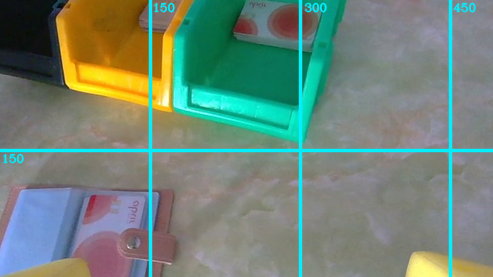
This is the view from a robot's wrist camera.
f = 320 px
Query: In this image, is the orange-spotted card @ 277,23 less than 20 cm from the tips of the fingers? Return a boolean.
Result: false
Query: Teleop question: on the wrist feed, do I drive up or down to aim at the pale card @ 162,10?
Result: up
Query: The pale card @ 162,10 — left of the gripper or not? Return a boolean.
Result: true
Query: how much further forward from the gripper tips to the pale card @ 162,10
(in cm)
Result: 33.5
